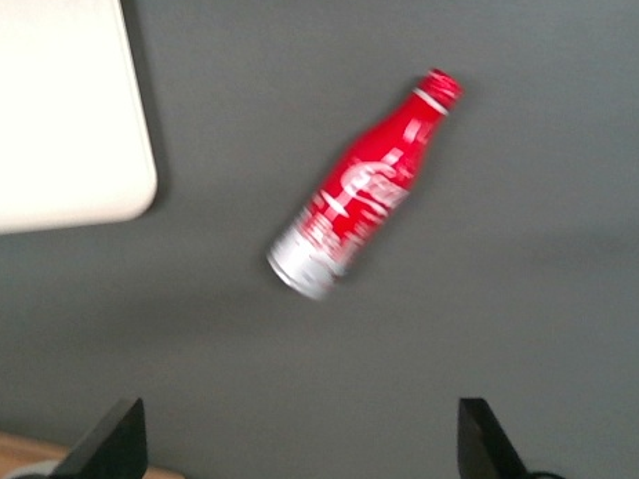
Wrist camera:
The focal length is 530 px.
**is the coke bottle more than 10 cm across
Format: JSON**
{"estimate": false}

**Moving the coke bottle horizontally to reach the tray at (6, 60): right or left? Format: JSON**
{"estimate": "left"}

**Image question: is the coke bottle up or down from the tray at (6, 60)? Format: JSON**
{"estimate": "down"}

